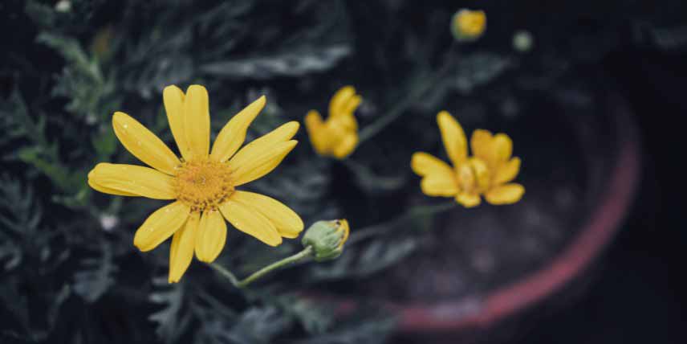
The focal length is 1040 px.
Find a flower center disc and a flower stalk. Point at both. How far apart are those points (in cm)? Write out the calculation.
Flower center disc: at (203, 184), depth ~ 25.5 cm
Flower stalk: at (263, 270), depth ~ 24.2 cm
Offset in the image plane ~ 2.5 cm
Depth offset = 25.5 - 24.2 = 1.3 cm
Straight-line distance = sqrt(offset in the image plane**2 + depth offset**2) = sqrt(2.5**2 + 1.3**2) = 2.8 cm
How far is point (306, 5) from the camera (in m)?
0.322
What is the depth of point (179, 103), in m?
0.249
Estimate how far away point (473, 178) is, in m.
0.281
